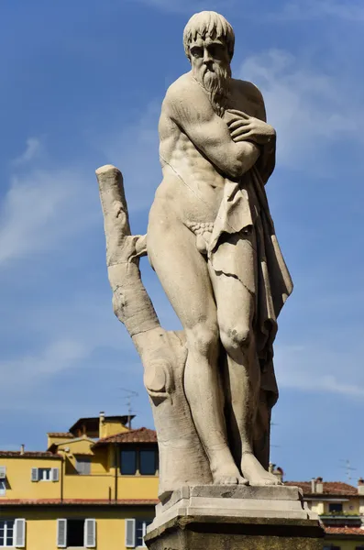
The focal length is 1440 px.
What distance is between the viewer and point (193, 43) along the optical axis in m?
12.1

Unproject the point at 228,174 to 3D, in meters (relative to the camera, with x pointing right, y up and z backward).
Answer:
(0.39, 0.85, -12.09)

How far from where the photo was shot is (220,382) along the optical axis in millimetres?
11664

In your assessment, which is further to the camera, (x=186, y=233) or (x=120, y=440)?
(x=120, y=440)

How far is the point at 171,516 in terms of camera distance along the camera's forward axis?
11188 millimetres

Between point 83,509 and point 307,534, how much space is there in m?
49.2

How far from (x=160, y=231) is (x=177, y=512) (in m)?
2.41

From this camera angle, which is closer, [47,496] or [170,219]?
[170,219]

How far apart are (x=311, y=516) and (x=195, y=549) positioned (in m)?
0.96

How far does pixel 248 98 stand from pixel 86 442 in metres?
50.5

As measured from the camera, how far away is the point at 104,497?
59.8m

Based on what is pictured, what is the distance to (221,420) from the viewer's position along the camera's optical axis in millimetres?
11602

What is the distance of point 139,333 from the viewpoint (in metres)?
12.4

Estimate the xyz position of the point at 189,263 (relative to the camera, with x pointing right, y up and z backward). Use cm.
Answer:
(6, 9, -1179)

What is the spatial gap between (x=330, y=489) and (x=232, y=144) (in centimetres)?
6027

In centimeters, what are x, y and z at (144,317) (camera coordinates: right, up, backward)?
(-33, -37, -1248)

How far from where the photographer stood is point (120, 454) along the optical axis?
60688 millimetres

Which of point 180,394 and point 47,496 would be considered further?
point 47,496

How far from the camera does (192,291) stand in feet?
38.4

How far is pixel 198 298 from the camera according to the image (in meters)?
11.7

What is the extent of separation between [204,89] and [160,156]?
27.3 inches
